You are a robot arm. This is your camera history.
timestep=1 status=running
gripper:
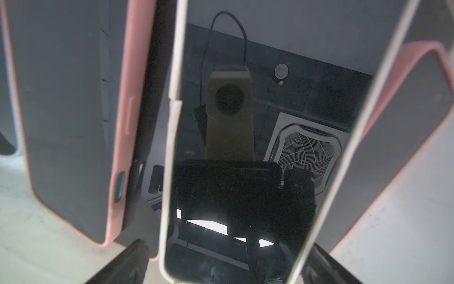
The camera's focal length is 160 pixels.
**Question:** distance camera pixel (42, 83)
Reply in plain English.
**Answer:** About 8 cm from the camera.

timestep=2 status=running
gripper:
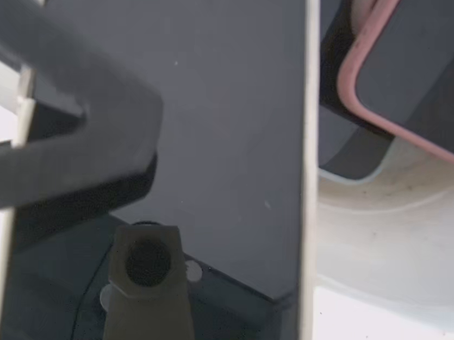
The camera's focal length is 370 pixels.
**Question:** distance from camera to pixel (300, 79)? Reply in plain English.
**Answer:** About 9 cm.

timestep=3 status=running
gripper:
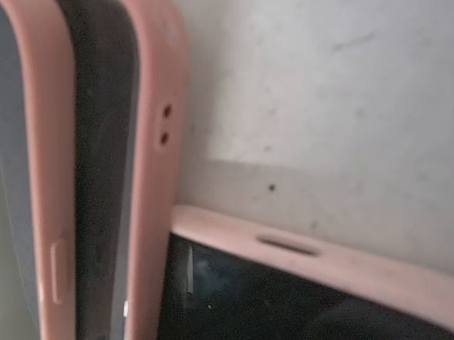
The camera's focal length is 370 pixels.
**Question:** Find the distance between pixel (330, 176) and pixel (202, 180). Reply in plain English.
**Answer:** 3 cm or so.

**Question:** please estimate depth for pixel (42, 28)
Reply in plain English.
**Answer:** Its depth is about 6 cm.

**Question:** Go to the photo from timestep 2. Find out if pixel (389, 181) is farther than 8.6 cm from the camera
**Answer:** yes

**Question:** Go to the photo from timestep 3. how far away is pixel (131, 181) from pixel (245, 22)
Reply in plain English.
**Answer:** ~3 cm

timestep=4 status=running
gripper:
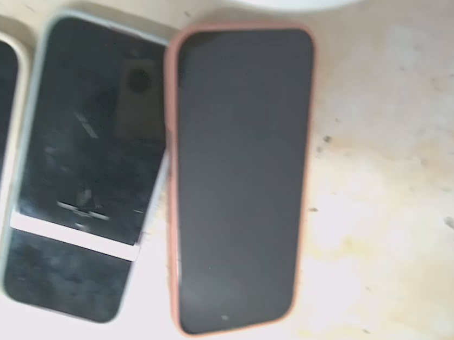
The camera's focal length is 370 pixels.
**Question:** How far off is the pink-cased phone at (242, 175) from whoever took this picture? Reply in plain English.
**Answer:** I'd say 20 cm.

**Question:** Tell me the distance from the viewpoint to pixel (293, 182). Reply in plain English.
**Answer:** About 21 cm.

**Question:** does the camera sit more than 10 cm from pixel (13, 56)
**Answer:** yes

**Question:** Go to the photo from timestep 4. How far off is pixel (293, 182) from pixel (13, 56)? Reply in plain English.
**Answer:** My estimate is 15 cm.

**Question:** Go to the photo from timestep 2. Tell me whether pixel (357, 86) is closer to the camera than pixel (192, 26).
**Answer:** no

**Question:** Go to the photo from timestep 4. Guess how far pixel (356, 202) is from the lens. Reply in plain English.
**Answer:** 22 cm, roughly.

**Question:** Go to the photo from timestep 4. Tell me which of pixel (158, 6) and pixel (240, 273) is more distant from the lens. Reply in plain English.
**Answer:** My answer is pixel (240, 273).

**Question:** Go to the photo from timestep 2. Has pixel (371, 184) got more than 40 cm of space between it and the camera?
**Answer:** no

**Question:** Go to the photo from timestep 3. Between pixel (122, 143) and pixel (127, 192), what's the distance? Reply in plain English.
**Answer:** Somewhere around 1 cm.

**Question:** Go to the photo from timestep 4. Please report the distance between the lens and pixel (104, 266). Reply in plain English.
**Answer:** Maybe 19 cm.

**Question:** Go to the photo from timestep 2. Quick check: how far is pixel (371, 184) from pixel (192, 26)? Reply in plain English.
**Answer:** Looks like 12 cm.

